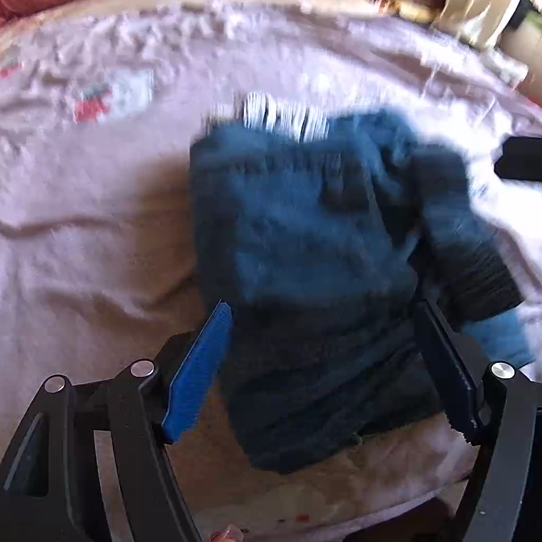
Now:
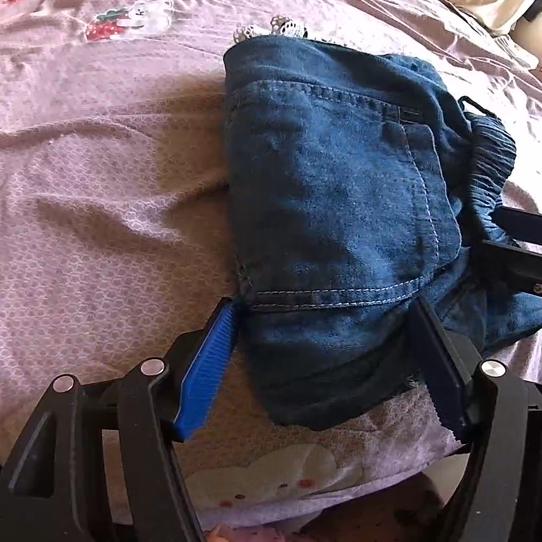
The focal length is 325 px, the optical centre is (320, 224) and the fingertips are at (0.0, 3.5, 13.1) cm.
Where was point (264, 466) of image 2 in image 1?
[260, 504]
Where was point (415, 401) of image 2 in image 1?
[395, 443]
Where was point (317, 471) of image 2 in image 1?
[311, 507]
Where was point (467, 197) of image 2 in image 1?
[424, 236]
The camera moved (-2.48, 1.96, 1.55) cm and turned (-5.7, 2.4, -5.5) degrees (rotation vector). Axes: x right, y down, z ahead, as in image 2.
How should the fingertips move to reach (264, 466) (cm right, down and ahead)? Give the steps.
Match in image 1: (260, 504)
Lens distortion: too large to triangulate
Estimated depth: about 11.9 cm
Right of the camera: about -2.6 cm
Down from the camera: about 11.3 cm
Offset = (right, down, depth) - fingertips = (-2.6, 11.3, 11.9) - (0.0, 3.5, 13.1) = (-2.6, 7.8, -1.2) cm
Between the fingers? no
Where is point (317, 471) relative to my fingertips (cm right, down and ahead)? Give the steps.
Match in image 1: (311, 507)
Lens distortion: too large to triangulate
Estimated depth: about 12.8 cm
Right of the camera: about -0.1 cm
Down from the camera: about 12.3 cm
Offset = (right, down, depth) - fingertips = (-0.1, 12.3, 12.8) - (0.0, 3.5, 13.1) = (-0.1, 8.8, -0.3) cm
Between the fingers? no
